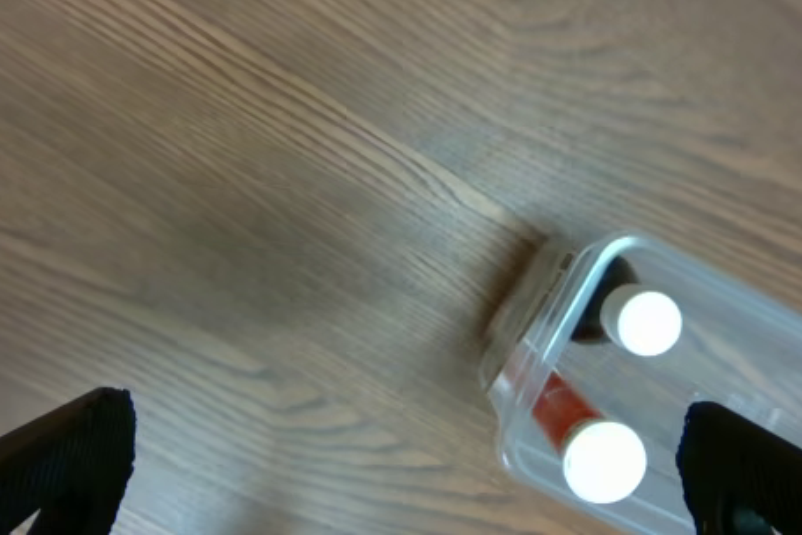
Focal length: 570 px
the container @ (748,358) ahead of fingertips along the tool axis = 24 centimetres
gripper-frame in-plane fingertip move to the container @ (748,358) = right: 23 centimetres; down: 18 centimetres
